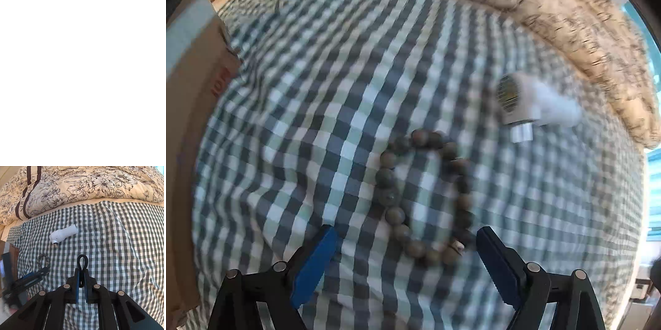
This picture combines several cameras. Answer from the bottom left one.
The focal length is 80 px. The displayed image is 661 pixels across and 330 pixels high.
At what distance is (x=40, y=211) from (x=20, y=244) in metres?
0.203

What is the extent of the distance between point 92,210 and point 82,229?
81 millimetres

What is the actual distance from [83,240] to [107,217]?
0.109 meters

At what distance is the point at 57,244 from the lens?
0.266 m

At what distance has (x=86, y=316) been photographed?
0.561ft

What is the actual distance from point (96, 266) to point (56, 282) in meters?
0.137

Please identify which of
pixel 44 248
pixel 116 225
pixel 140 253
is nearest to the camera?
pixel 140 253

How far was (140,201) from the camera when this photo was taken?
0.697 ft

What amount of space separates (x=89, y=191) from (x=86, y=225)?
14.1 centimetres

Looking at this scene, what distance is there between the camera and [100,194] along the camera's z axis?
0.249 metres

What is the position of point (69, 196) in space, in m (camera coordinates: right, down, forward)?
(-0.049, -0.205, 0.267)

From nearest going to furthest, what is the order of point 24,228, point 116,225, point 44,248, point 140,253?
point 140,253, point 116,225, point 44,248, point 24,228

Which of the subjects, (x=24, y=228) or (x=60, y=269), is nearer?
(x=60, y=269)

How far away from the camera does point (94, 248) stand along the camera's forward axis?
224 mm

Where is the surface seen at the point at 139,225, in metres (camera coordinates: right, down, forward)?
(0.184, -0.074, 0.196)

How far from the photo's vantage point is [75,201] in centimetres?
29.0

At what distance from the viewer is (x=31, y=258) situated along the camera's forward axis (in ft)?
0.934

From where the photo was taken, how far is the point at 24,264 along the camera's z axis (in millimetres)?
288

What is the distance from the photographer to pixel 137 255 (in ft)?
0.588

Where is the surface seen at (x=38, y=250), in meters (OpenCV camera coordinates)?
(-0.176, 0.010, 0.284)

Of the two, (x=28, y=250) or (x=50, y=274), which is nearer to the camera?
(x=50, y=274)

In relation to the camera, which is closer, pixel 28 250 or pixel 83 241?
pixel 83 241

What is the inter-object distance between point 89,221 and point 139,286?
10.00 inches
